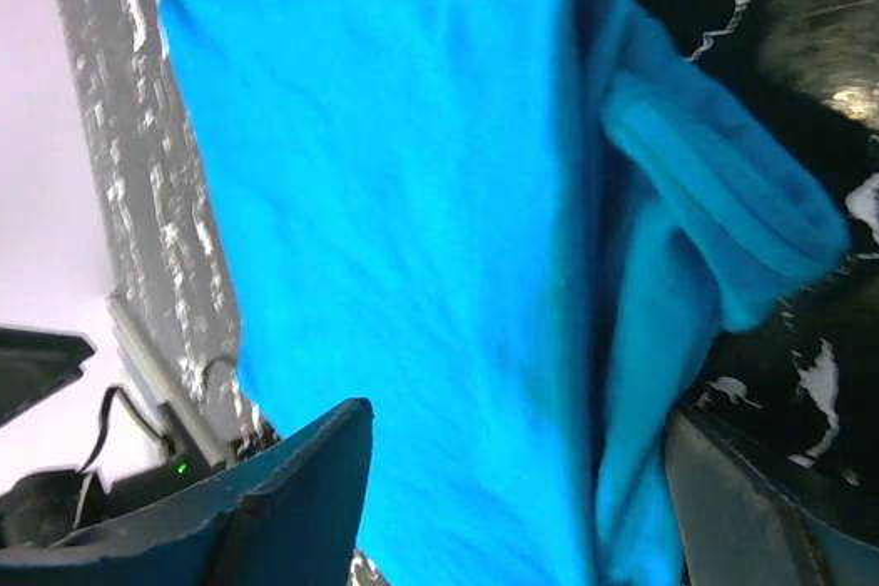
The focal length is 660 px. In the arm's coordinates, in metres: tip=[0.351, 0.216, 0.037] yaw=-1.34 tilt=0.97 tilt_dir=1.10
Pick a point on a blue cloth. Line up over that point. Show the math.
Blue cloth: at (497, 217)
Where the gripper would land: (524, 408)
Gap right in the image ~ -0.003 m
Gap up in the image ~ 0.044 m
Image right, in the arm's axes = (cos(yaw), sin(yaw)) = (cos(-1.34), sin(-1.34)) = (0.229, -0.973)
Image up, in the arm's axes = (-sin(yaw), cos(yaw)) = (0.973, 0.229)
Move = gap right * image right + gap up * image up = -0.003 * (0.229, -0.973) + 0.044 * (0.973, 0.229) = (0.042, 0.013) m
Target = tip + move = (0.351, 0.216) + (0.042, 0.013) = (0.393, 0.229) m
Length of the move = sqrt(0.042**2 + 0.013**2) = 0.044 m
Lined up before moving (within 0.02 m)? 0.044 >= 0.02, so no
